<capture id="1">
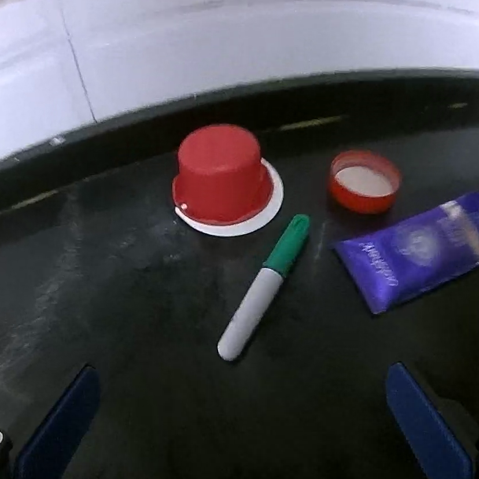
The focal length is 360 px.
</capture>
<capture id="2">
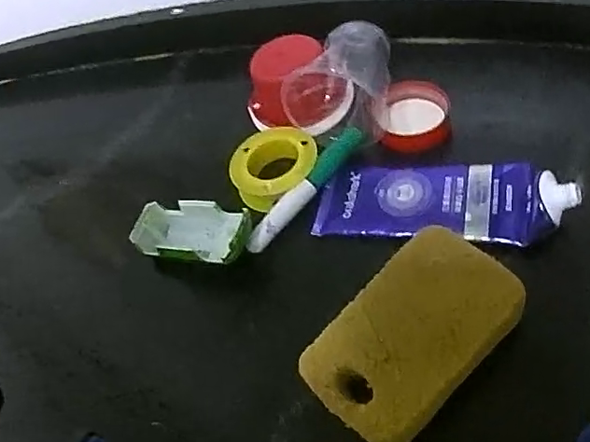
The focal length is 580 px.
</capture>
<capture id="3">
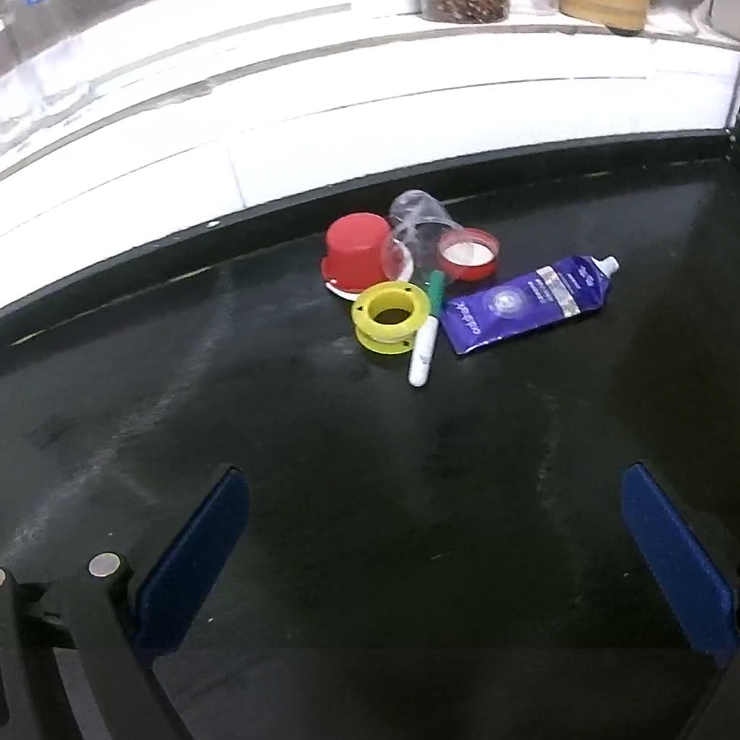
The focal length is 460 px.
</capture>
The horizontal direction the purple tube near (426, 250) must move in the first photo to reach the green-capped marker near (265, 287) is left.
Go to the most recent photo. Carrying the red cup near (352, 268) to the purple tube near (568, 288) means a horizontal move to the right in the frame.
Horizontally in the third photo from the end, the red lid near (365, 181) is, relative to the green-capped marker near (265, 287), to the right.
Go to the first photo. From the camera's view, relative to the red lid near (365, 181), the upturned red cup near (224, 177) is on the left.
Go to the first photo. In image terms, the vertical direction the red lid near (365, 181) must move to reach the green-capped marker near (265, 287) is down.
